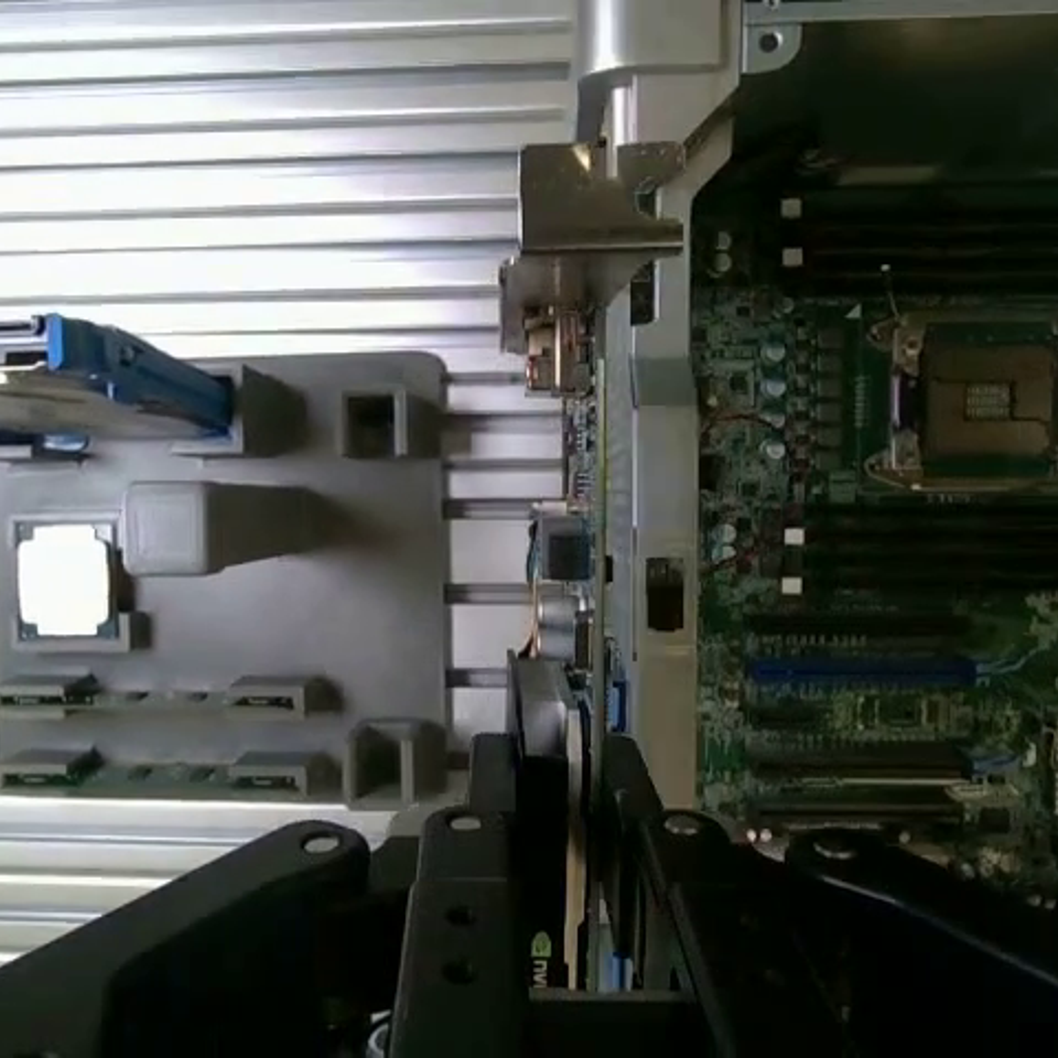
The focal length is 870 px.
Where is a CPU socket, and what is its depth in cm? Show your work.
Position in the image: (990, 386)
Edges: (984, 491), (987, 315)
Span in pixels = √((987 - 984)² + (491 - 315)²) = 176 px
Physical span ≈ 7.5 cm
Depth = focal length × physical span / span in pixels = 870 × 7.5 / 176 = 37.1 cm
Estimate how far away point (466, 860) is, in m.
0.103
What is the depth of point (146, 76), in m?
0.404
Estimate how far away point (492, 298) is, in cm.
40.2
